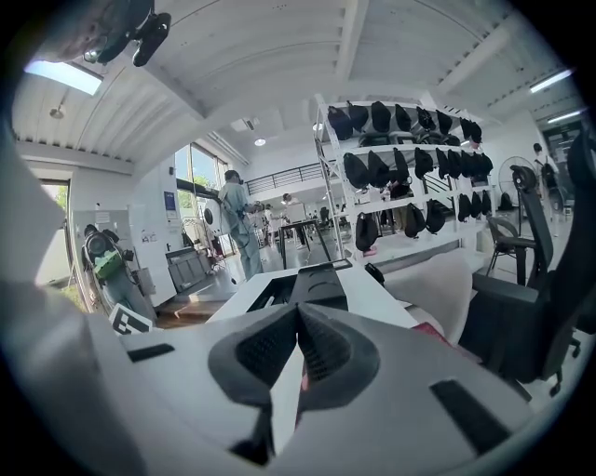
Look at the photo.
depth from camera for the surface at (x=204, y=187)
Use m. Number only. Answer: 3.83
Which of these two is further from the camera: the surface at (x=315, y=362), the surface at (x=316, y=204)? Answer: surface at (x=316, y=204)
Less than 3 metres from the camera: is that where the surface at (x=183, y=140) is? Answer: Yes
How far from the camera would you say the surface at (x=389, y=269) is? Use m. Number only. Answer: 1.59
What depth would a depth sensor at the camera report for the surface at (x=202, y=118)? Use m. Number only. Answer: 1.28
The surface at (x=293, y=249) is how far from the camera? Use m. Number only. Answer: 3.59
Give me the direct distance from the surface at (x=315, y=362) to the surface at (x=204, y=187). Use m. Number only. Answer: 5.06
